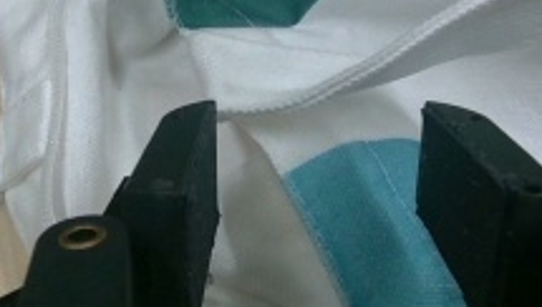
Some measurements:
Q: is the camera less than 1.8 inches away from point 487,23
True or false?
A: false
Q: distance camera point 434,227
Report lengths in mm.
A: 94 millimetres
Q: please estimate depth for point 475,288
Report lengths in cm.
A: 8.1 centimetres
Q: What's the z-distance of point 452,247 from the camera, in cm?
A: 8.8 centimetres
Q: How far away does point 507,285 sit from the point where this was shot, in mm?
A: 75 millimetres
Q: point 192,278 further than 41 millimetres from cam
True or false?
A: true
